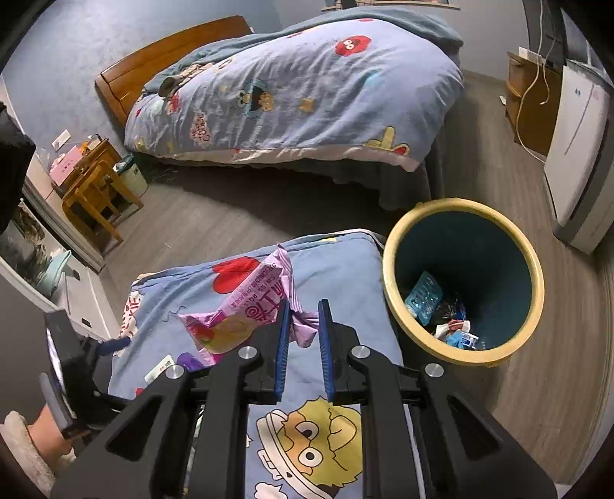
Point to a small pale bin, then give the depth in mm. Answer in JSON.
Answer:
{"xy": [134, 173], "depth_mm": 1215}

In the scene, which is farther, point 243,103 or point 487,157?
point 487,157

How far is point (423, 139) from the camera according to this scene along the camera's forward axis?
28.4cm

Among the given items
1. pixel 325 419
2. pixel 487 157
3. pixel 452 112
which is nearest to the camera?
pixel 325 419

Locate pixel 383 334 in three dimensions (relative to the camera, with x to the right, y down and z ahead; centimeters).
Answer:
(9.9, 10.4, 27.1)

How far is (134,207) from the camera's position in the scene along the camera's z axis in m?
1.25

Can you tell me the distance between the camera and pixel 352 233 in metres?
0.38

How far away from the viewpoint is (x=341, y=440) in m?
0.21

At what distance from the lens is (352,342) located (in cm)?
8.7

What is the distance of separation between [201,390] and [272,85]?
2.082 feet

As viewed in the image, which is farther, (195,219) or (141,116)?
(141,116)

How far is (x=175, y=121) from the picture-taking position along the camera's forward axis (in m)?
0.83

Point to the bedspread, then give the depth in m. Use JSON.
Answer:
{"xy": [345, 269], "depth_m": 0.337}

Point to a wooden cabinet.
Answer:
(530,104)

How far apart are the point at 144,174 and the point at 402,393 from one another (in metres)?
2.00

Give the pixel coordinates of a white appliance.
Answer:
(576, 154)

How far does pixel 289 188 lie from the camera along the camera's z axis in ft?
2.87

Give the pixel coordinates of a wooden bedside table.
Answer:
(96,184)

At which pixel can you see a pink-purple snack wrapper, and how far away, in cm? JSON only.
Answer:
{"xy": [246, 307], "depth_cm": 14.3}

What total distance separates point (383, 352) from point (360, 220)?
1.646 feet

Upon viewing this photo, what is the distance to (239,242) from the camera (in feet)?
2.56

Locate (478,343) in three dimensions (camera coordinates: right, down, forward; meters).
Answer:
(0.342, 0.180, 0.342)

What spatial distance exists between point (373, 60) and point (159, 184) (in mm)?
1486
